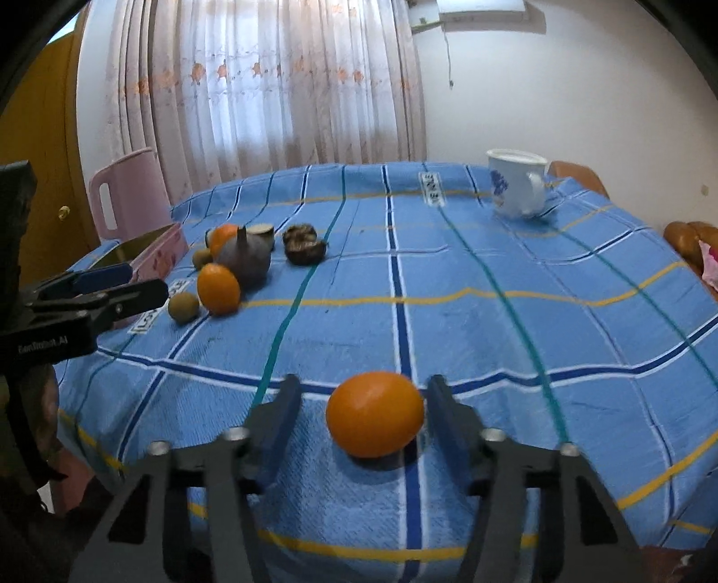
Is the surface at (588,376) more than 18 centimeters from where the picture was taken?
no
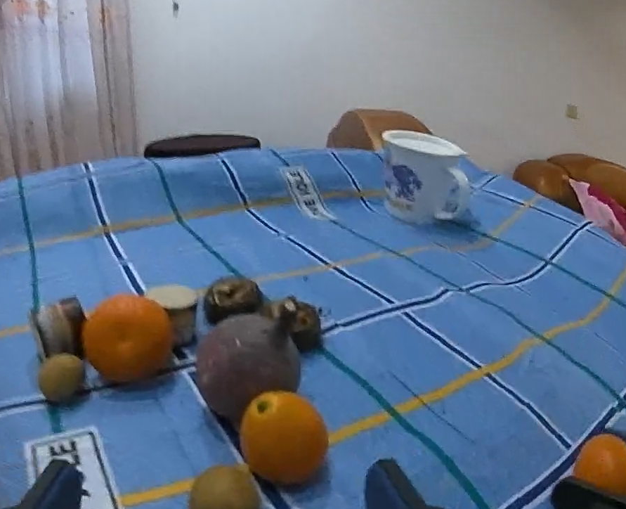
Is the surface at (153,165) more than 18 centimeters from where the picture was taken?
yes
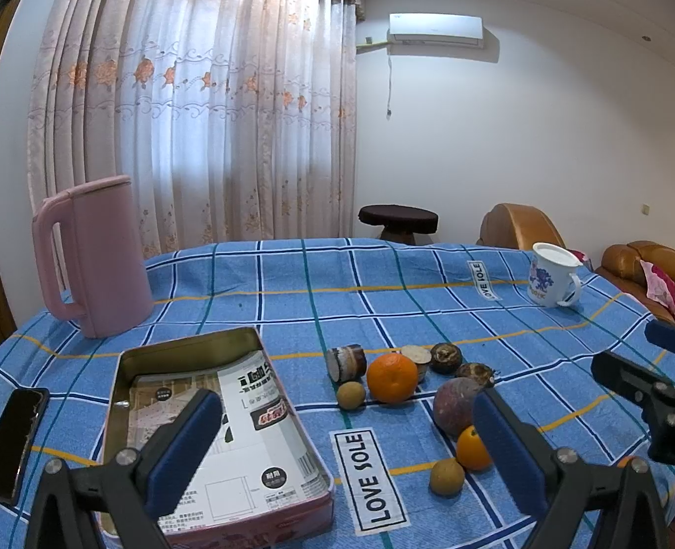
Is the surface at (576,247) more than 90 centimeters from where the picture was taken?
yes
